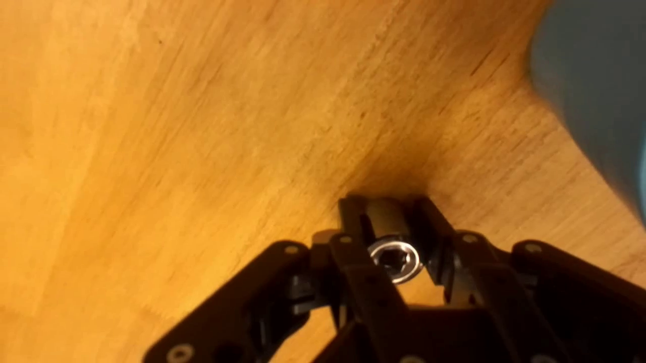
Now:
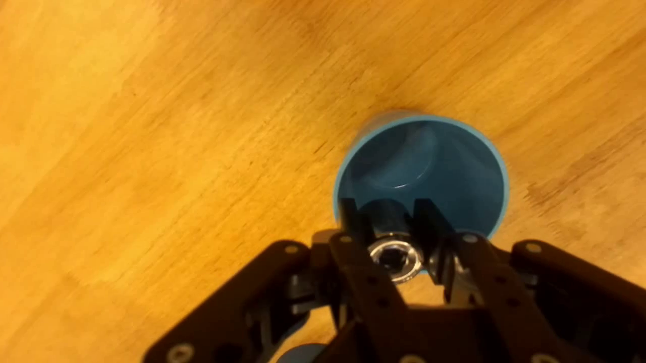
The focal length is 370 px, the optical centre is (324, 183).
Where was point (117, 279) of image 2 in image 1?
hidden
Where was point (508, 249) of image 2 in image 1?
on the gripper
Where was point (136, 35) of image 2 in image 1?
out of view
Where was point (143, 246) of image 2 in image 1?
[226, 262]
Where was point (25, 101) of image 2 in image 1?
[19, 92]
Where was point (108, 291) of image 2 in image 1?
hidden
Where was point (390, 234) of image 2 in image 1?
moved
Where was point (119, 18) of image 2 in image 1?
out of view
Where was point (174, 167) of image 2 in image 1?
[245, 145]
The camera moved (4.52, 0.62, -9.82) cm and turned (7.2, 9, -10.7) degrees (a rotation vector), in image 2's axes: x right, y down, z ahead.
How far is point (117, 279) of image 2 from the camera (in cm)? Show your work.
In image 1: hidden, so can't triangulate
Depth ≈ 29.8 cm
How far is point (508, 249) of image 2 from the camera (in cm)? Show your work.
In image 1: it moves with the camera, so can't triangulate
Depth ≈ 27.1 cm
